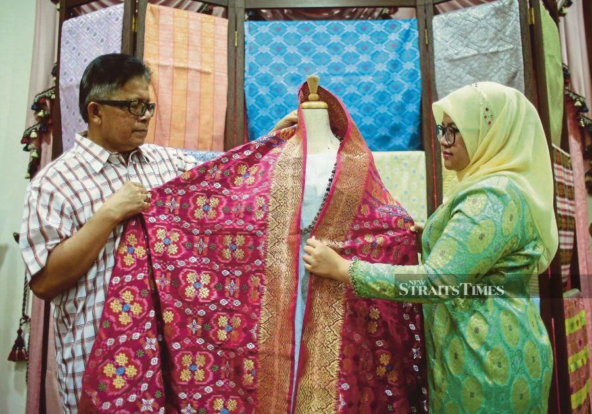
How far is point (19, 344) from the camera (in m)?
2.955
